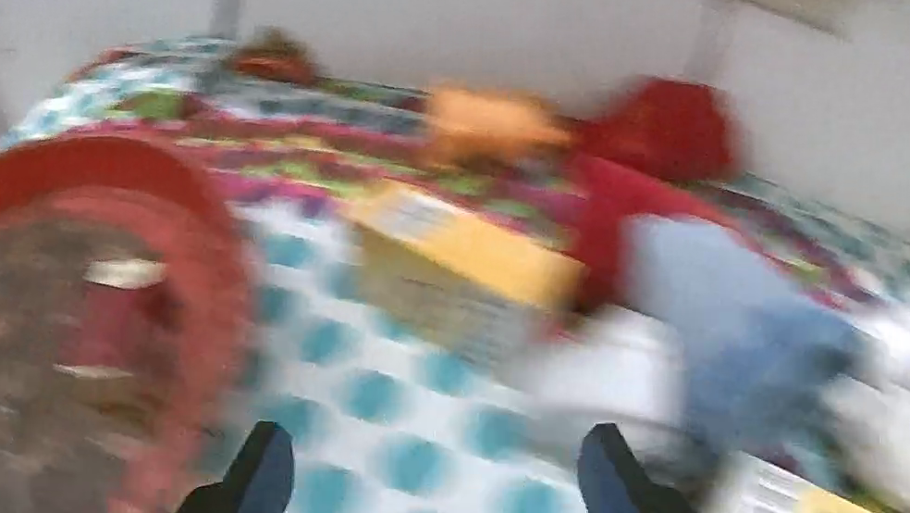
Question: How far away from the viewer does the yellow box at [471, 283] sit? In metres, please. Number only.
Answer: 0.210

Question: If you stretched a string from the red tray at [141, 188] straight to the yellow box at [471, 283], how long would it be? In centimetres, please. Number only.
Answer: 23.0

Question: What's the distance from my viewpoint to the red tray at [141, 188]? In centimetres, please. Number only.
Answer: 31.7

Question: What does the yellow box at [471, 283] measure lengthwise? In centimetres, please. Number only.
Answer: 8.7

